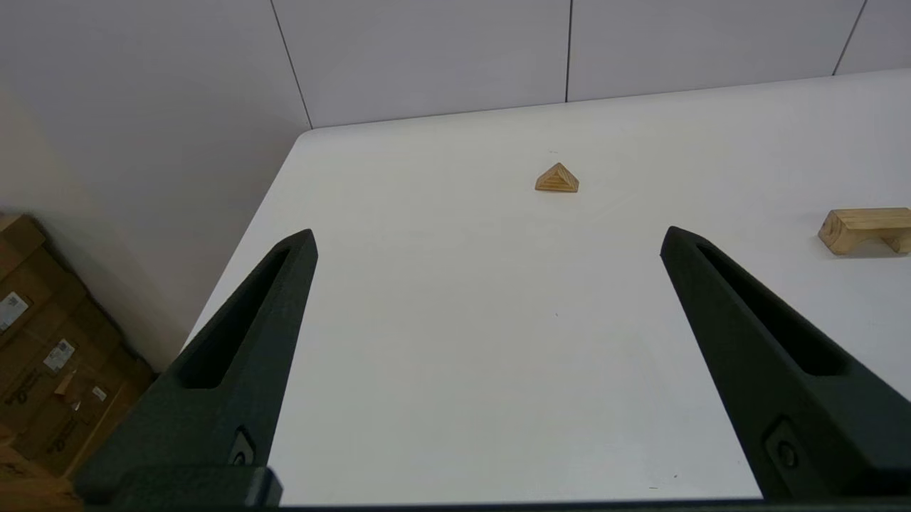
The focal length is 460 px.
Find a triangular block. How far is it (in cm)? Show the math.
Position in the image: (557, 177)
Edge pixels: (538, 176), (576, 178)
Apparent size = sqrt((576 - 538)**2 + (178 - 176)**2) = 38 px
Actual size ~ 4.2 cm
Distance from the camera = focal length * actual size / apparent size = 460 * 4.2 / 38 = 50.8 cm
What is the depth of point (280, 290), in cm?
9.5
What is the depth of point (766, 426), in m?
0.08
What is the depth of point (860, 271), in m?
0.39
